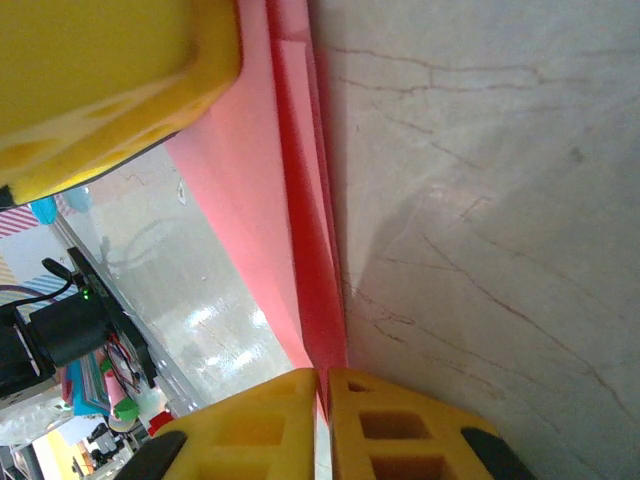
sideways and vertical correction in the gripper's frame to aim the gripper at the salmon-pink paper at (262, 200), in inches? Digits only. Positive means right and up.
[-0.5, 1.7]
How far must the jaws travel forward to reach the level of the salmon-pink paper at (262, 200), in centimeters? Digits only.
1.1
